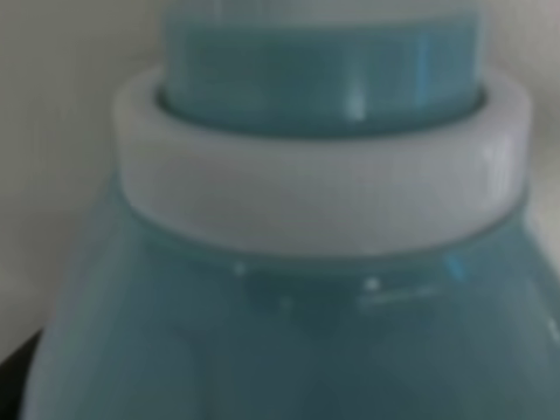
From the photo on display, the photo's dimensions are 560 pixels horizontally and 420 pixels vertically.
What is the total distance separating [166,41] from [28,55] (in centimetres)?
2.8

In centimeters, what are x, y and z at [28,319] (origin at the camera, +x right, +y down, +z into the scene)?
(-5.7, 2.5, 16.1)

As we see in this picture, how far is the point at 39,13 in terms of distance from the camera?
0.132 meters

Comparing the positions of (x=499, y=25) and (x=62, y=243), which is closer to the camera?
(x=499, y=25)

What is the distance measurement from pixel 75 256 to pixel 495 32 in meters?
0.094

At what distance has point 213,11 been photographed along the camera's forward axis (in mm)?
126

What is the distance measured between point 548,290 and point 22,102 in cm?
10.8

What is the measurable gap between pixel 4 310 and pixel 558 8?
129 millimetres

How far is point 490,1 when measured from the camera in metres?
0.116

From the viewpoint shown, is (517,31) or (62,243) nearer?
(517,31)

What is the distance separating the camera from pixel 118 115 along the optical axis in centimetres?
13.7

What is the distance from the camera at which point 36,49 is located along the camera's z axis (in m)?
0.135

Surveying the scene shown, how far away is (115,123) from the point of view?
0.451 feet

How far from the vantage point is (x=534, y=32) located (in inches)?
4.55

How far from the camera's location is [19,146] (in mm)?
144

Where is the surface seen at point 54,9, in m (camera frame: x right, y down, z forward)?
(-0.042, -0.037, 0.131)

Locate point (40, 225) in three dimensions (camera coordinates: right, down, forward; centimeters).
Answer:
(-5.1, 0.3, 15.0)

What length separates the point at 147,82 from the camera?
135mm
